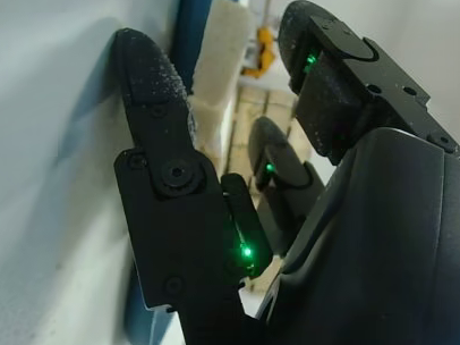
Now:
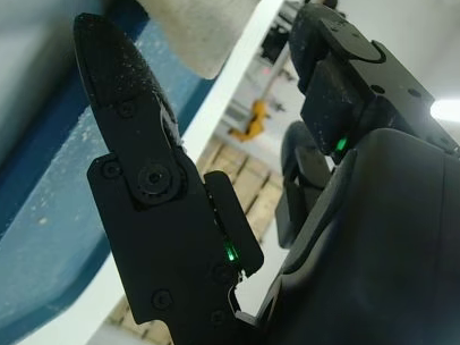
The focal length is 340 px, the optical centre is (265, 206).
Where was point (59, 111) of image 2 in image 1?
moved
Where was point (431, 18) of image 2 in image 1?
out of view
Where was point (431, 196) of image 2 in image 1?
on the gripper
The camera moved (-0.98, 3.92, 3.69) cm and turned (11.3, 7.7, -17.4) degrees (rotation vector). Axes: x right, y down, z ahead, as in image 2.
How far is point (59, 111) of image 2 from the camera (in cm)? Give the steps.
Match in image 1: it moved, so can't triangulate
Estimated depth ≈ 10.7 cm
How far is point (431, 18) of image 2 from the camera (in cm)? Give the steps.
Match in image 1: out of view, so can't triangulate
Estimated depth ≈ 429.5 cm
